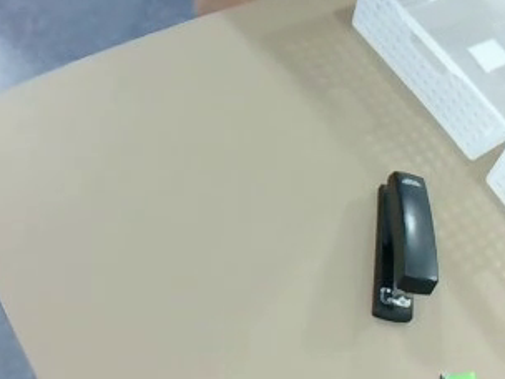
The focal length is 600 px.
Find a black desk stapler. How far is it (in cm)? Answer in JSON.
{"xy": [407, 255], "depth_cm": 42.1}
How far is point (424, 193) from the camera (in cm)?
46.7
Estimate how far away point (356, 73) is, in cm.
56.8
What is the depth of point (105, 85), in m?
0.52
